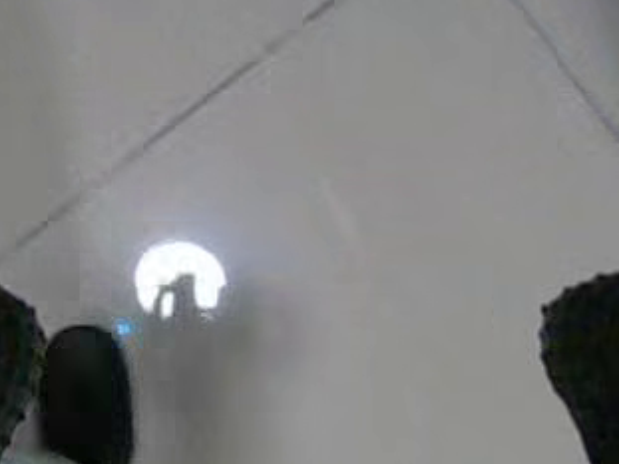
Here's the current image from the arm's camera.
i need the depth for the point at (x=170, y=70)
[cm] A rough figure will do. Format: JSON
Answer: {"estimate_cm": 59}
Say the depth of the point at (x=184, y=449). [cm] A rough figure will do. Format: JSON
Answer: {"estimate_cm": 58}
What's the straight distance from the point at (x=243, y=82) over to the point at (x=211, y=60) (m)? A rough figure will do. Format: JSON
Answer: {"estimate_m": 0.03}
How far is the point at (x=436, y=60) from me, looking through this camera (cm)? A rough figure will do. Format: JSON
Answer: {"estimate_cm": 62}
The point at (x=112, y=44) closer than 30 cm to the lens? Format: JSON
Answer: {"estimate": false}
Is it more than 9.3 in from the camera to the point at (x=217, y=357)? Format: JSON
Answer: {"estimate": true}
